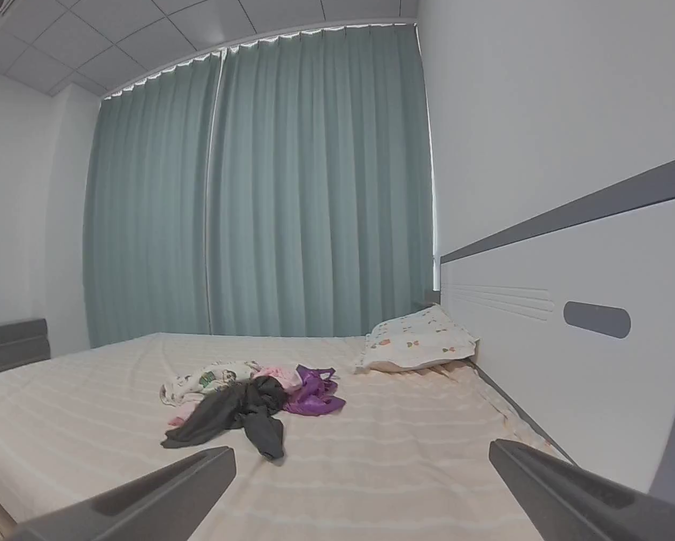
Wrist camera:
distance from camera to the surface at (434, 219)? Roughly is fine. Approximately 1.79 m.
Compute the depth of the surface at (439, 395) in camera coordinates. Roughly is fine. Approximately 0.69 m.
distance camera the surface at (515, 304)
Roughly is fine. Approximately 0.59 m.
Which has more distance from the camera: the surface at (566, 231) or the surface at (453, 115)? The surface at (453, 115).
